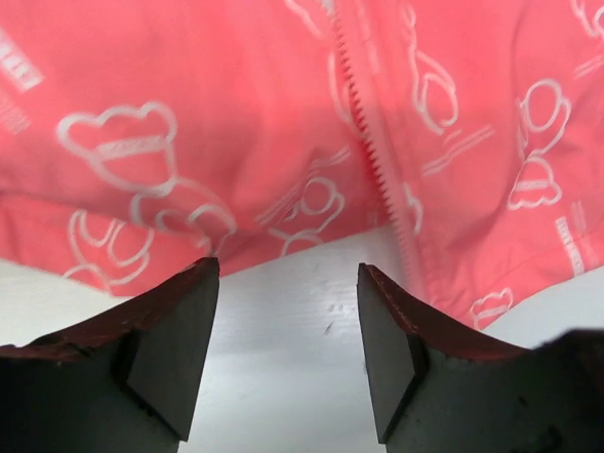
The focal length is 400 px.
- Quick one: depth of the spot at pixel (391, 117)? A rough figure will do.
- Estimated at 16 cm.
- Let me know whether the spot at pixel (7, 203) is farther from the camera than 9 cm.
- yes
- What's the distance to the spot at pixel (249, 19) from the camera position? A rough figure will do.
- Around 15 cm.
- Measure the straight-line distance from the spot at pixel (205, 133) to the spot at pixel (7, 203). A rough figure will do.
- Just about 10 cm.
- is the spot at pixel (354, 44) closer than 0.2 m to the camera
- yes
